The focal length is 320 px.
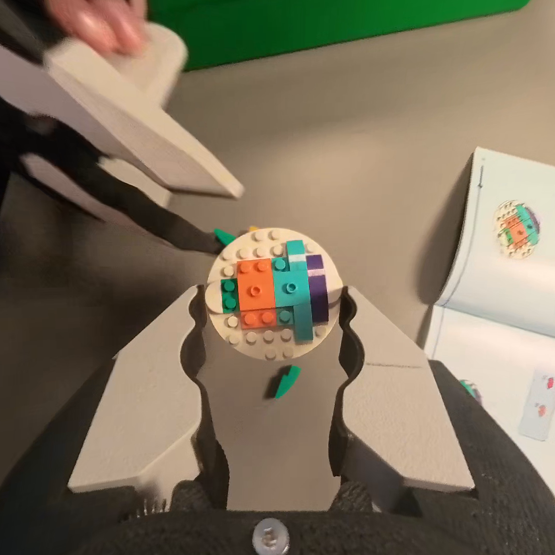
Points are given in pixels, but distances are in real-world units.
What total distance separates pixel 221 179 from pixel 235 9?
0.566 ft

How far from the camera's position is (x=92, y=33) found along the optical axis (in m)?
0.119

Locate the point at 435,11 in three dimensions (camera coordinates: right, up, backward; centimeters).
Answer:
(11.2, 18.6, -25.6)

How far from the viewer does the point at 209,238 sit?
16.4 centimetres

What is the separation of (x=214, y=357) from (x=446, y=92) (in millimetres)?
256

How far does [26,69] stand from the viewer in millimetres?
105

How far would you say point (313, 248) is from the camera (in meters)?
0.156

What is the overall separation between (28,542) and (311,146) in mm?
255

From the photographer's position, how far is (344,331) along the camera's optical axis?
0.103m

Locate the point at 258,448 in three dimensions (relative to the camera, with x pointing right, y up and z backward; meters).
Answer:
(-0.013, -0.115, -0.201)

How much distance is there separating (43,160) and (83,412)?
12.7 centimetres

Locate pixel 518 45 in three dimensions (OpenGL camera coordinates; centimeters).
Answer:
(17.7, 16.7, -26.1)

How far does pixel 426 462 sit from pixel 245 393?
0.537ft

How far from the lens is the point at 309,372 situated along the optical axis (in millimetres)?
212

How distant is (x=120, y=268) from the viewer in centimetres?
23.6

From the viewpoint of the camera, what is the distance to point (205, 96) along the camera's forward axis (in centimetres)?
26.6

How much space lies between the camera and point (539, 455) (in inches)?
7.46

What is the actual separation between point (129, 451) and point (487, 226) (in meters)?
0.230
